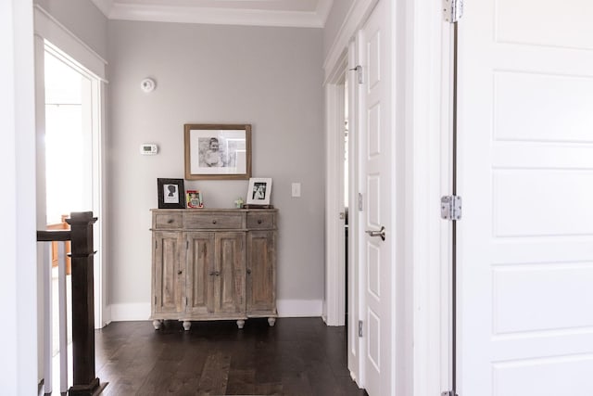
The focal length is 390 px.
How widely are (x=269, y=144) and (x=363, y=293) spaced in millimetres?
1828

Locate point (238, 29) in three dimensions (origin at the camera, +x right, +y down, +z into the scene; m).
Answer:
(-0.54, -1.56, 3.59)

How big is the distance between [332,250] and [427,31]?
7.16ft

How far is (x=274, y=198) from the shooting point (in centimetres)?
363

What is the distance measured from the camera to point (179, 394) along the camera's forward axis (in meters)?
2.24

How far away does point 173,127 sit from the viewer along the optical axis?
11.7 feet

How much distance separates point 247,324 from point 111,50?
2.74 metres

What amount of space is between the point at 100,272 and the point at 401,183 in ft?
9.26

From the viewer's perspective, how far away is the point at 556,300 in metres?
1.62

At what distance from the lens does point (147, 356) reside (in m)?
2.77

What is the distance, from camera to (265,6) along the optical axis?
347 cm

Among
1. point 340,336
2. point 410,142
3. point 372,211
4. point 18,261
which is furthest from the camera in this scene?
point 340,336

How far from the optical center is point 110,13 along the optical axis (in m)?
3.46

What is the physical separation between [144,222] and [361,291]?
2205 mm

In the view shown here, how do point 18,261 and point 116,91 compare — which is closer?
point 18,261

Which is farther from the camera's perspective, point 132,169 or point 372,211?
point 132,169

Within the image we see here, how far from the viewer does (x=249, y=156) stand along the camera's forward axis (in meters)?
3.58

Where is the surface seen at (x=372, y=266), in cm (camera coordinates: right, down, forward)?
(42, 37, 212)

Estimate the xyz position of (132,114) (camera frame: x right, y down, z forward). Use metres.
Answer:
(-1.49, -0.76, 3.53)

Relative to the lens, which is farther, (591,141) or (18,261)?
(591,141)

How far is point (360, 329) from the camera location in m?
2.34

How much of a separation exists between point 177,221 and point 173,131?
867mm

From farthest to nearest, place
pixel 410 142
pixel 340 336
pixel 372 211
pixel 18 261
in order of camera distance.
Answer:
pixel 340 336
pixel 372 211
pixel 410 142
pixel 18 261
